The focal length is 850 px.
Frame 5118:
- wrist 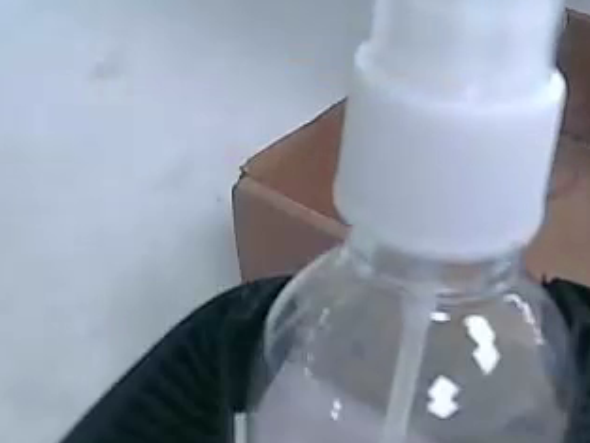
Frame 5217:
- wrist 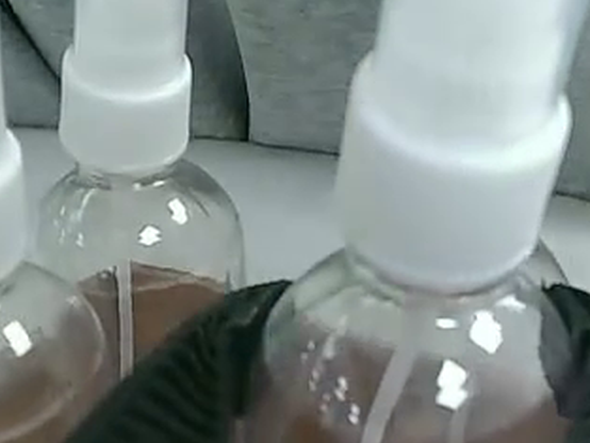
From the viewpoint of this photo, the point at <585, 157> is 359 millimetres away.
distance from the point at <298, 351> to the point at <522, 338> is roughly 28 millimetres
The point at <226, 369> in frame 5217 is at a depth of 114 millimetres.
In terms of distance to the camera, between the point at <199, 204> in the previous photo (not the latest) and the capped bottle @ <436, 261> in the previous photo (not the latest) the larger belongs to the point at <199, 204> in the previous photo (not the latest).
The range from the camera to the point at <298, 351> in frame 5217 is 110 millimetres.
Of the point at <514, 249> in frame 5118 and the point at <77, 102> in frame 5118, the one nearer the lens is the point at <514, 249> in frame 5118.
